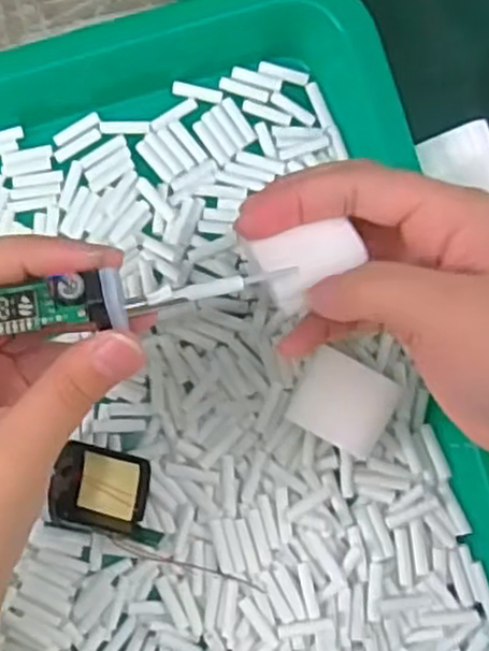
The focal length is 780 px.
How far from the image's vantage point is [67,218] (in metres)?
0.338

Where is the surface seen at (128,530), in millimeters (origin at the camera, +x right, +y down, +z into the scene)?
(-48, 85, 318)

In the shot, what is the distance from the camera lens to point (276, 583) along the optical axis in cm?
31.8

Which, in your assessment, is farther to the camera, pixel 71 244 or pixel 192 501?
pixel 192 501

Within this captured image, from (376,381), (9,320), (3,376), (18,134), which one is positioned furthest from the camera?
(18,134)

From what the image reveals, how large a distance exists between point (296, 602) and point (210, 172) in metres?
0.184

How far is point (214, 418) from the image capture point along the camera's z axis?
0.326 m

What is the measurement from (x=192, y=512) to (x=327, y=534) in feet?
0.182

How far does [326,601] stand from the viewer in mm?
319

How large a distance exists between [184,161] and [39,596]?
19.5cm

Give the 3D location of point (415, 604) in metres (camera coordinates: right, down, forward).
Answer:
(0.069, 0.113, 0.323)

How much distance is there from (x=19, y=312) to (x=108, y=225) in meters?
0.135

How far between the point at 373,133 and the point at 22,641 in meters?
0.255

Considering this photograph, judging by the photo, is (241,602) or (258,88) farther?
(258,88)

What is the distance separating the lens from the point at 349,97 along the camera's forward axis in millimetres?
338

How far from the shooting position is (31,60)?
341 millimetres

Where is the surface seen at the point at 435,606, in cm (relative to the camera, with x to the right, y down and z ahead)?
(7.7, 11.4, 32.3)

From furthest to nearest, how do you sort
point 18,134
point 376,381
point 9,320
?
1. point 18,134
2. point 376,381
3. point 9,320

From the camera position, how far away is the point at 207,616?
12.51 inches

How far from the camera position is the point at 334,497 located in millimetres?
328

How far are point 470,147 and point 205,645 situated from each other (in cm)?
23.5

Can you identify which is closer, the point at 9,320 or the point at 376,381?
the point at 9,320

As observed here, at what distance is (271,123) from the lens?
351mm
